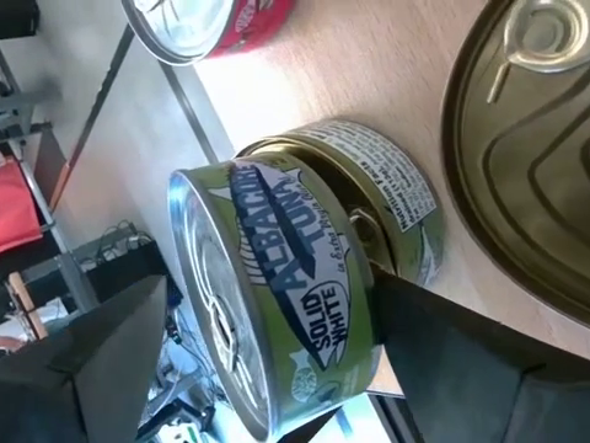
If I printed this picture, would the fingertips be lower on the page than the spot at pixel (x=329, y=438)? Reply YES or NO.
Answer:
NO
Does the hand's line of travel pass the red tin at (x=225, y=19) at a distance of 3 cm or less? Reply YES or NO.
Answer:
NO
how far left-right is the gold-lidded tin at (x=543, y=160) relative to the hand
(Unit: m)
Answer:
right by 0.051 m
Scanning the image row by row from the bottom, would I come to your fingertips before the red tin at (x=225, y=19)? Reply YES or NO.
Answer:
YES
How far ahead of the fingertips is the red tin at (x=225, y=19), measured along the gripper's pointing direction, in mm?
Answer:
54 mm
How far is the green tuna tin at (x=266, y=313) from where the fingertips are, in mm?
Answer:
19 mm
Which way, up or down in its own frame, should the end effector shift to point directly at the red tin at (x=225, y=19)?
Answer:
up
